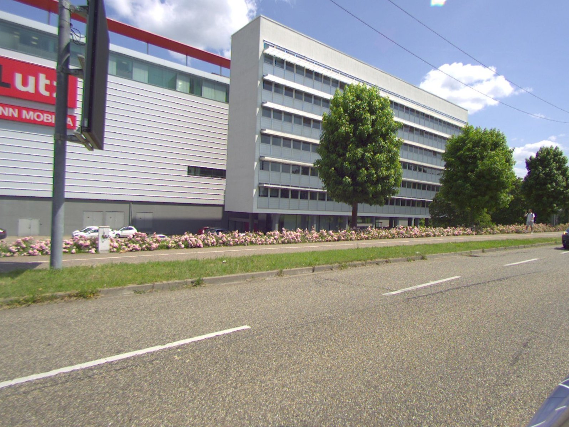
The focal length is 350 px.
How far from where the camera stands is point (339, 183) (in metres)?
18.5

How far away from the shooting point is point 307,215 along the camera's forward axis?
178 feet

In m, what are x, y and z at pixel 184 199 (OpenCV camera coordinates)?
(-16.27, -2.25, 57.36)

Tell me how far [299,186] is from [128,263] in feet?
139

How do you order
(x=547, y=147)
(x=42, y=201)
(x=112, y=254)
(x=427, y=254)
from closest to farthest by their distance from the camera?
(x=112, y=254), (x=427, y=254), (x=547, y=147), (x=42, y=201)

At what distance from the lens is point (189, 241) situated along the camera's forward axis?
12875 millimetres

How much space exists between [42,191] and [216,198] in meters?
24.6

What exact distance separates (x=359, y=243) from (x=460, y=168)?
1461 centimetres

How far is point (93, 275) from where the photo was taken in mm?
7126

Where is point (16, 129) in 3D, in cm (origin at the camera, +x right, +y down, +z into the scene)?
(-3310, -995, 4374)

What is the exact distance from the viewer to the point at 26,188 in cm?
4454

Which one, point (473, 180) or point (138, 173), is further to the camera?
point (138, 173)

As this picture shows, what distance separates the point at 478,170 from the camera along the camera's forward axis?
950 inches

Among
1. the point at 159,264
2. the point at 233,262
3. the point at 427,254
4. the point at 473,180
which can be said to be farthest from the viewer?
the point at 473,180

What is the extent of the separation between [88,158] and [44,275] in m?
48.2

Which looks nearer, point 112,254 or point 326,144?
point 112,254

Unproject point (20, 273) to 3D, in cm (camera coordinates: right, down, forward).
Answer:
(-516, 114, 696)

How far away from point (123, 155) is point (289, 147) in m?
24.3

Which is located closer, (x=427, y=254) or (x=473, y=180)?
(x=427, y=254)

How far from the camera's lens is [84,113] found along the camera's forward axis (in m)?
6.57

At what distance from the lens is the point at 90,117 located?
6580mm

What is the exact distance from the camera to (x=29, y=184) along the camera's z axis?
44738mm

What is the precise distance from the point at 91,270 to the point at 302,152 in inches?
1742
